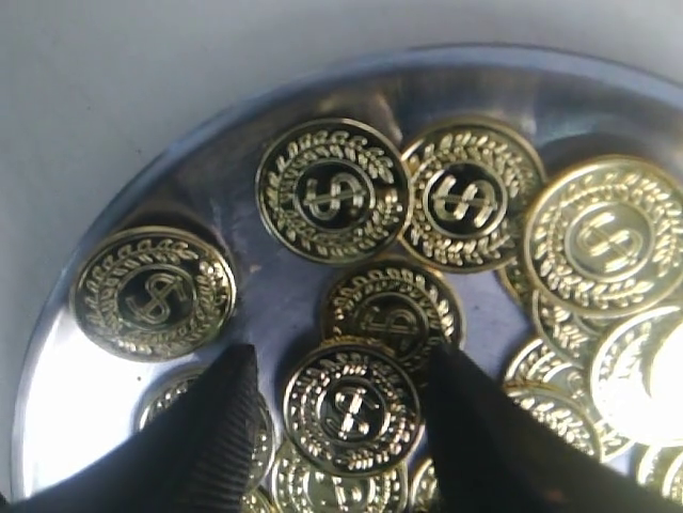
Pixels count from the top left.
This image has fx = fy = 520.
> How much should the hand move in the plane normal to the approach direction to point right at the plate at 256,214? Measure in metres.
Left 0.020 m; up 0.038 m.
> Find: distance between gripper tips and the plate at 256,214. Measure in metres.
Approximately 0.043 m.
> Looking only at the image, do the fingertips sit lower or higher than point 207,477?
Higher.
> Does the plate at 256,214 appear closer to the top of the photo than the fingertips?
Yes.
